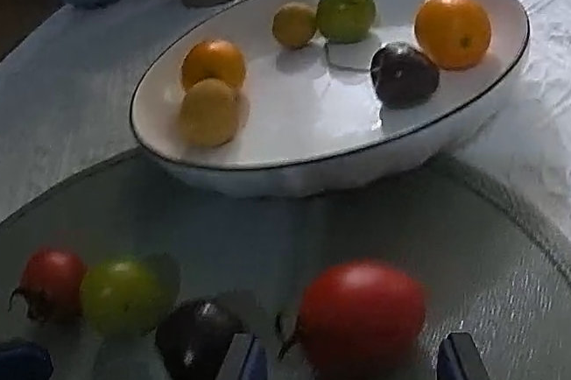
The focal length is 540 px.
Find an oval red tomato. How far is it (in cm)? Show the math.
Location: (361, 319)
Edge pixels: (298, 307), (419, 335)
Size in pixels = sqrt((419 - 298)**2 + (335 - 307)**2) = 124 px
Actual size ~ 3.2 cm
Depth = focal length * actual size / size in pixels = 540 * 3.2 / 124 = 13.9 cm
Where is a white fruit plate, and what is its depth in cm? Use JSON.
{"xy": [499, 88], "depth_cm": 17.6}
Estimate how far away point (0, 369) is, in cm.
13.4
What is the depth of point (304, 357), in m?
0.142
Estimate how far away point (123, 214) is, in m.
0.222
